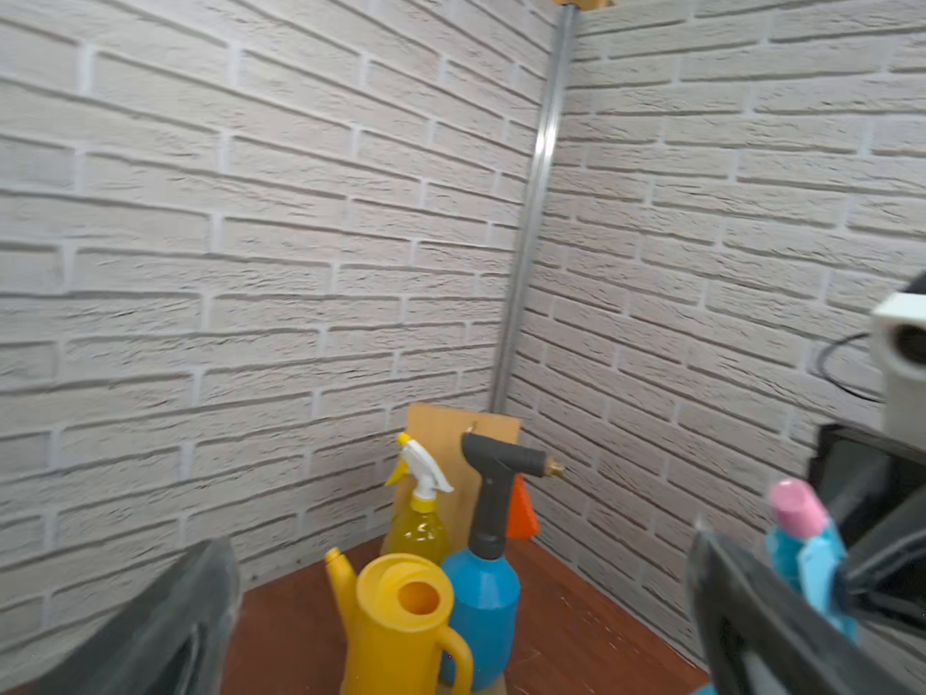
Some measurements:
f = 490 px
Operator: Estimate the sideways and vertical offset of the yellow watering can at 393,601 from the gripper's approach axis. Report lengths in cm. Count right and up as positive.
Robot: -6.8, -37.1
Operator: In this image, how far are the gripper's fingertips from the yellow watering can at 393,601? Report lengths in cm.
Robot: 43.5
